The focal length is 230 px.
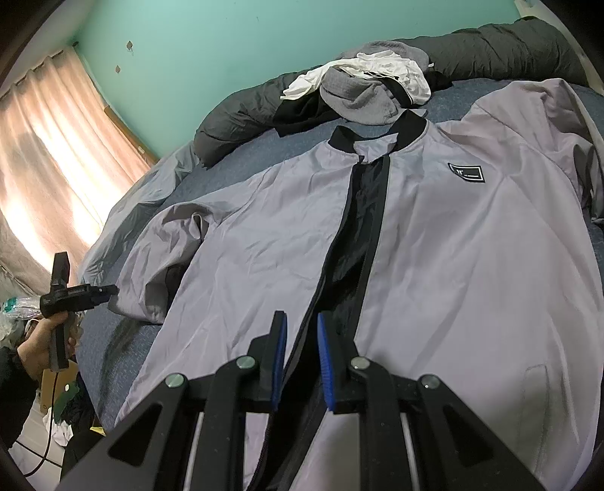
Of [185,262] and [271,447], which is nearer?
[271,447]

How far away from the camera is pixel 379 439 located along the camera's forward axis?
0.045 metres

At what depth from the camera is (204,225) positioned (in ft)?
1.192

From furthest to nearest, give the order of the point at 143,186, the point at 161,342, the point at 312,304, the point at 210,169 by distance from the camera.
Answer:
1. the point at 143,186
2. the point at 210,169
3. the point at 161,342
4. the point at 312,304

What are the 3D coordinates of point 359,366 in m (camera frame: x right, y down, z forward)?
(0.021, 0.040, 0.078)

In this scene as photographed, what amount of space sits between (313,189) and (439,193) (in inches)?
7.22

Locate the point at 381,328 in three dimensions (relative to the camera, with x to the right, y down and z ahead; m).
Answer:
(0.058, 0.053, 0.163)

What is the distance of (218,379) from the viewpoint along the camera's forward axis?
7.0cm

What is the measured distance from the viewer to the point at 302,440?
0.408 feet

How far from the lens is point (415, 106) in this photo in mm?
425

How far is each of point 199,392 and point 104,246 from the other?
3.561 ft

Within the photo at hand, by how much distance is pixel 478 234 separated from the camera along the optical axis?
16.0 centimetres

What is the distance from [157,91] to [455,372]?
1.926 metres

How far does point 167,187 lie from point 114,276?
23.51 inches

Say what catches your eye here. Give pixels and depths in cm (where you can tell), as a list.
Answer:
- teal wall [227, 45]
- long dark bolster [242, 113]: 77.8 cm

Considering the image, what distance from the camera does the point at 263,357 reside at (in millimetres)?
87

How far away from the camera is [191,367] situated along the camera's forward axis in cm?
20.9

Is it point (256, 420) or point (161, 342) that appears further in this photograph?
point (161, 342)
